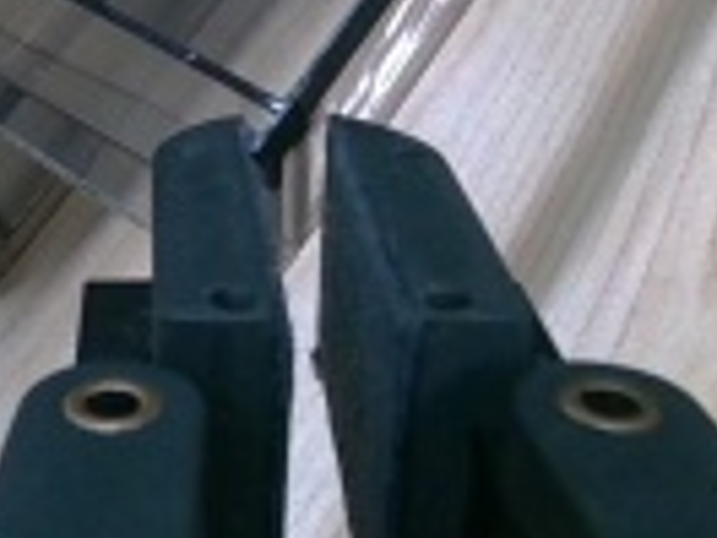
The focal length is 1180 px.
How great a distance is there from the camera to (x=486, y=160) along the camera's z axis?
21.1 centimetres

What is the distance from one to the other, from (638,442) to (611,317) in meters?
0.13

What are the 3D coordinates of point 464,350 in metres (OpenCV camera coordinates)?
(0.006, 0.005, 0.079)

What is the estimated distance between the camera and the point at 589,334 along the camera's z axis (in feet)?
0.65

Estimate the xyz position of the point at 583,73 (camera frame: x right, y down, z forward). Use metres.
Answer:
(0.040, -0.036, 0.219)

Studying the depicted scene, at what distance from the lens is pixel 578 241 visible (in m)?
0.21

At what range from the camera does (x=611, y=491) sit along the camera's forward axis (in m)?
0.07

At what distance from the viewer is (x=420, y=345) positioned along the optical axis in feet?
0.26

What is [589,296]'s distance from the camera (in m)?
0.20

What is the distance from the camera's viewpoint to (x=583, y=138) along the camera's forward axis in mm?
214

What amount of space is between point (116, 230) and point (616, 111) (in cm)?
9.0

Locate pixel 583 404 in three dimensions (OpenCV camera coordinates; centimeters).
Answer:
(1.3, 0.8, 7.6)

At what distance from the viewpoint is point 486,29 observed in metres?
0.22

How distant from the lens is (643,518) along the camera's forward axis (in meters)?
0.07
